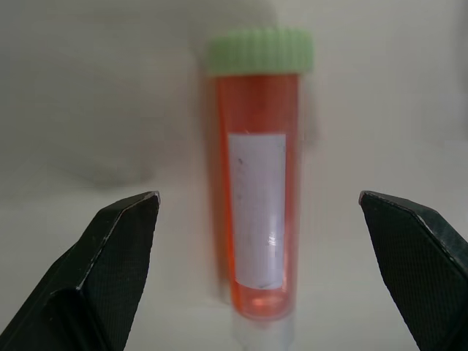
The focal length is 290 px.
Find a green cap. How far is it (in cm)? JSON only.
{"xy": [267, 50], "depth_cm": 8.9}
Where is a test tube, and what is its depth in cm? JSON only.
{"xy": [257, 66], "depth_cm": 8.8}
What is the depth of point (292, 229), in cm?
12.6
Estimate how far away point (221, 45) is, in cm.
9.2
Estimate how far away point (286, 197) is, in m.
0.11
